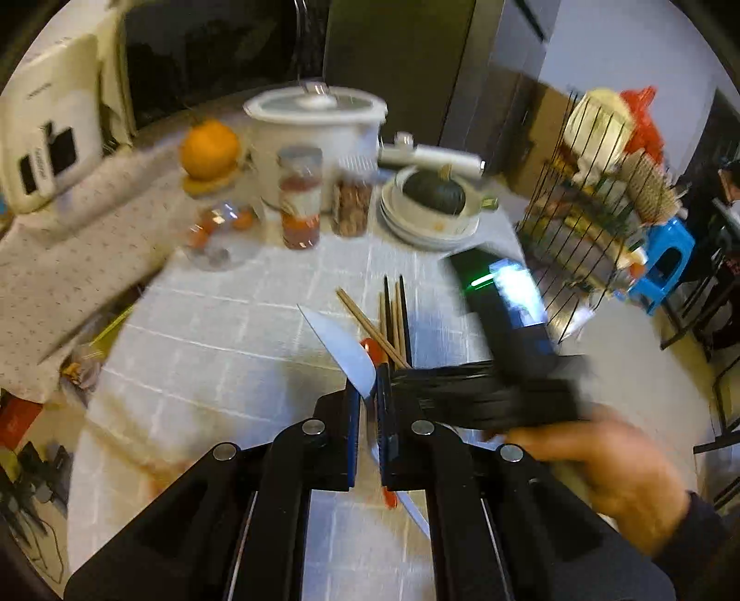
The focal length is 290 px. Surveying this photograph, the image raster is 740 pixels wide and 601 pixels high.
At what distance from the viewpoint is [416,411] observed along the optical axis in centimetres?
8.6

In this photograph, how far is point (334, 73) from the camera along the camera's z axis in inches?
25.81

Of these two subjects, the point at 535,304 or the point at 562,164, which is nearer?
the point at 535,304

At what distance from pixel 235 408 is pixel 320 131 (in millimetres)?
357

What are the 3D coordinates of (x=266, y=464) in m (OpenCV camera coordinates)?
(-0.025, 0.039, 0.057)

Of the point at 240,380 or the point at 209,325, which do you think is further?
the point at 209,325

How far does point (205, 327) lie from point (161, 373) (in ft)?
0.27

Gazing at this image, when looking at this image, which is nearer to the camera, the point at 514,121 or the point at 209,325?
the point at 209,325

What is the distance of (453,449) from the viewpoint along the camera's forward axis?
0.07 meters

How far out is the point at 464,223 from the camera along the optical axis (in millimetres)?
403

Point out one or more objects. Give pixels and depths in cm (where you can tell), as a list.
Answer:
- silver-bladed kitchen knife [344, 348]
- white grid-pattern tablecloth [222, 351]: 29.6 cm
- red plastic spoon [373, 351]

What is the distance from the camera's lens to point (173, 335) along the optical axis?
0.29 metres

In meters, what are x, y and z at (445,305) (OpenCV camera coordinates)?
(0.103, 0.004, 0.383)

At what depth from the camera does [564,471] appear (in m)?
0.12

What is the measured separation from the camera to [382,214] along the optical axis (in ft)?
1.46

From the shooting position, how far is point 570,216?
18.81 inches

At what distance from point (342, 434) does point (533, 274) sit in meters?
0.70

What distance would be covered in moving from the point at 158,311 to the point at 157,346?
5.5 cm
